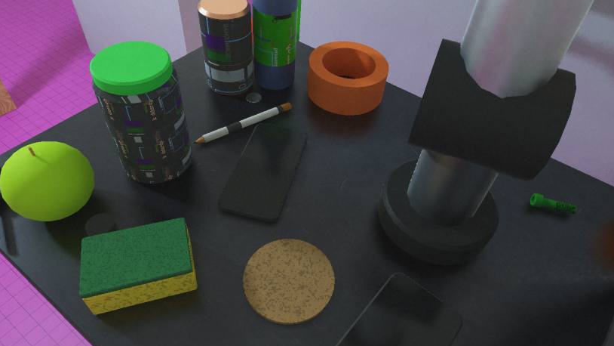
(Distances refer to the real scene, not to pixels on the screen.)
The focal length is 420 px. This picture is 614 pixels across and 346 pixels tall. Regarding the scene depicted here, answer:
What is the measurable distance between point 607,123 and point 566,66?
112 mm

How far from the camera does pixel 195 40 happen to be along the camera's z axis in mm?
1622

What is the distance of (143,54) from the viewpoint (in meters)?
0.408

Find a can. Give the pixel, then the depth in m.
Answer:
(227, 42), 0.530 m

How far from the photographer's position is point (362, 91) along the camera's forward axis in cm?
55.7

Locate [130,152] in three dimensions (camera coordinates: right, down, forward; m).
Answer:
(-0.184, -0.021, 0.440)

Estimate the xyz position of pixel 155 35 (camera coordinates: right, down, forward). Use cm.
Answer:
(-60.4, -55.1, 167.6)

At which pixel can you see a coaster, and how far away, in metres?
(288,281), 0.407 metres

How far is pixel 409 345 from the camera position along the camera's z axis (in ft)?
1.210

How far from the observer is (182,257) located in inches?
14.89

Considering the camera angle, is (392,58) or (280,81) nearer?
(280,81)

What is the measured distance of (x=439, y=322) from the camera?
384 millimetres

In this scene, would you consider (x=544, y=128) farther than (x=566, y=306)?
No

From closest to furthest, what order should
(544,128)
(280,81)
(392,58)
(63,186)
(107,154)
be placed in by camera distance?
1. (544,128)
2. (63,186)
3. (107,154)
4. (280,81)
5. (392,58)

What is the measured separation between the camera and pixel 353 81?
0.557 meters

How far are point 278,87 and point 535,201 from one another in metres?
0.367

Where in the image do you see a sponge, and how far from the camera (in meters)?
(136,265), 0.370 meters

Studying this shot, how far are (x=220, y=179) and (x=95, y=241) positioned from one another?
151mm

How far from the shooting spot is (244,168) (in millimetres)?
494

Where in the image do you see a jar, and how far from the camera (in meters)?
(142, 109), 0.398 meters

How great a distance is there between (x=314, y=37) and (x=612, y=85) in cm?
54.5
